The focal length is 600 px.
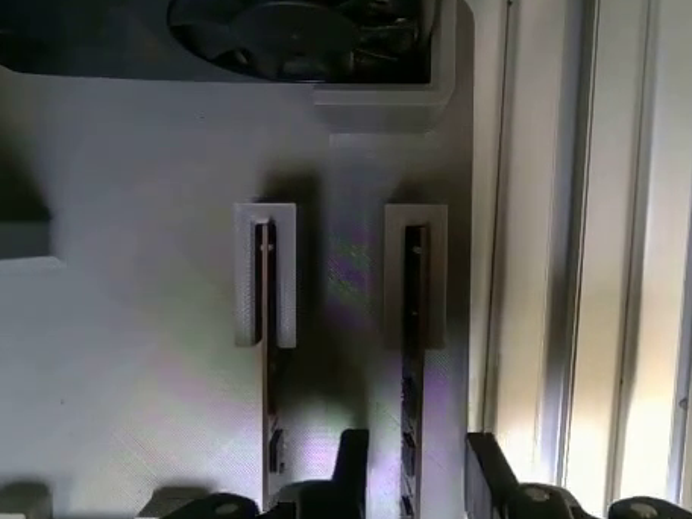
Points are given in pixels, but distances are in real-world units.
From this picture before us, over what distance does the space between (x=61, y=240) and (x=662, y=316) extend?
0.558ft

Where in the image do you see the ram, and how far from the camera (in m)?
(415, 333), 0.145 m

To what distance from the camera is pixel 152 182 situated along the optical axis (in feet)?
0.55

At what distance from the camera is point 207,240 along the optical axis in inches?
6.58

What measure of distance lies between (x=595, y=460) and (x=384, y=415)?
63 mm

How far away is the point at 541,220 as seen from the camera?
164 mm

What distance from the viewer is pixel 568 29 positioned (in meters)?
0.16

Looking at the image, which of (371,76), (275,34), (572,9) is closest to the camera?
(275,34)

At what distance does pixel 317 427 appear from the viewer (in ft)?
0.56

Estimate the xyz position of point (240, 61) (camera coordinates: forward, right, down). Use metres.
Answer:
(0.132, -0.023, -0.043)

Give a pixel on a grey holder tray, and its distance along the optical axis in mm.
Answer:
(120, 349), 171 mm

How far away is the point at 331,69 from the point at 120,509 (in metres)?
0.14

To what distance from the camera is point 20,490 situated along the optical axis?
176 millimetres

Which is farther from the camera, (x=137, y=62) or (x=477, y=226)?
(x=477, y=226)

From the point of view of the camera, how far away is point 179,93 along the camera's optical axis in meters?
0.17

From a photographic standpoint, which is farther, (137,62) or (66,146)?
(66,146)

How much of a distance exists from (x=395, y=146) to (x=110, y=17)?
0.08 m

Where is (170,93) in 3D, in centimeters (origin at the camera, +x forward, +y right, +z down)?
(16.5, -4.7, -4.5)

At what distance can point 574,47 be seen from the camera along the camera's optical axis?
0.16 metres
